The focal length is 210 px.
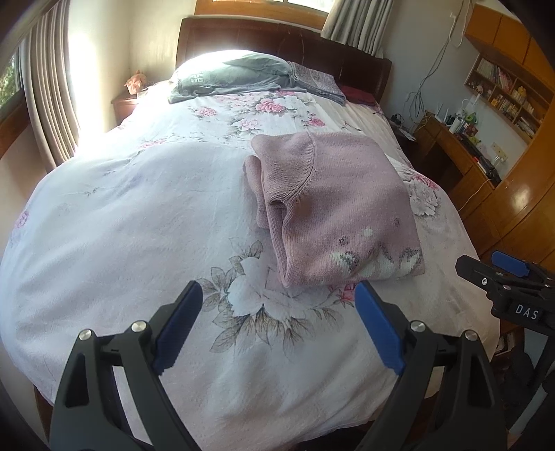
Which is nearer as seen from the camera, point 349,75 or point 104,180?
point 104,180

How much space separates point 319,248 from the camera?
25.1cm

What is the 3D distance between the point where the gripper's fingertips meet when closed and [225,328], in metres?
0.138

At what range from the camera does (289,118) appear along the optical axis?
2.976ft

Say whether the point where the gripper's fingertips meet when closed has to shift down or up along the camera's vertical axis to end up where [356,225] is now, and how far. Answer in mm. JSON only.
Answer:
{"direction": "up", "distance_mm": 38}

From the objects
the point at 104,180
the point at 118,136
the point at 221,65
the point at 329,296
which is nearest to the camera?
the point at 329,296

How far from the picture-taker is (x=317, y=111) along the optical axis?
998 millimetres

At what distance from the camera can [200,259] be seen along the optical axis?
266 mm

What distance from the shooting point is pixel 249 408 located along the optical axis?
0.173m

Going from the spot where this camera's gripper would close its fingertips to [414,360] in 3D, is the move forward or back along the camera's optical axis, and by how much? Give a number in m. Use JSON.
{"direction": "back", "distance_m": 0.077}

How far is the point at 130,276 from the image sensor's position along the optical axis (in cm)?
23.2

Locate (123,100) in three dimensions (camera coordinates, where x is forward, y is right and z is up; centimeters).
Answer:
(114.3, -126.4, 103.5)

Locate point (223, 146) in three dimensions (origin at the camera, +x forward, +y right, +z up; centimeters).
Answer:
(43.2, -12.0, 17.8)

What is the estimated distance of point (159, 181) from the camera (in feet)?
1.109

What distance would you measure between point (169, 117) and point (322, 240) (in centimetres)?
87.7

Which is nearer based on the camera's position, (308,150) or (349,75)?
(308,150)

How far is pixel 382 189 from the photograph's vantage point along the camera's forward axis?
0.274m

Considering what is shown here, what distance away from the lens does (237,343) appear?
21.4cm

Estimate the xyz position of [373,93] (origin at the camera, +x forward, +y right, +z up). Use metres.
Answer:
(1.526, 0.862, 1.233)

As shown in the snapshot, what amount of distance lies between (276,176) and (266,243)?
9.2 centimetres

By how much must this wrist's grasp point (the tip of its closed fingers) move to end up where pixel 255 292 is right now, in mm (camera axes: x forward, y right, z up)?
(120, -28, -43)

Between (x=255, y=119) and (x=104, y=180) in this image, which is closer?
(x=104, y=180)

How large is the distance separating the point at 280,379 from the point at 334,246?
6.79 inches

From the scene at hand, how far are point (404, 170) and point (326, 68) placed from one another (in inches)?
53.74

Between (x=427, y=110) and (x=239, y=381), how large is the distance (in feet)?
9.018

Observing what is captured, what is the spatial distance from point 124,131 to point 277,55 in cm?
132.2

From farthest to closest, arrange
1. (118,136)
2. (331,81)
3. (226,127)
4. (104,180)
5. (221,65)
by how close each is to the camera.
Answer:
(331,81)
(221,65)
(226,127)
(118,136)
(104,180)
